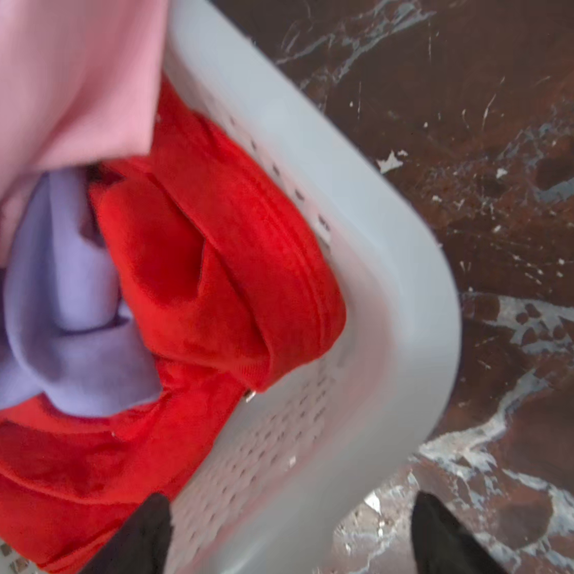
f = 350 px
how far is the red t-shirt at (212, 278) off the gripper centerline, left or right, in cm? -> left: 1.9cm
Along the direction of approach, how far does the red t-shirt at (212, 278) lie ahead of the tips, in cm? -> 3.0cm
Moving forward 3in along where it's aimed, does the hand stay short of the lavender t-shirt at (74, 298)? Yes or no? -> no
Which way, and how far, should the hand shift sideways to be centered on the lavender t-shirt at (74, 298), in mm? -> left: 66mm
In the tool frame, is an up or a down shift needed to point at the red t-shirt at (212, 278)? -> up
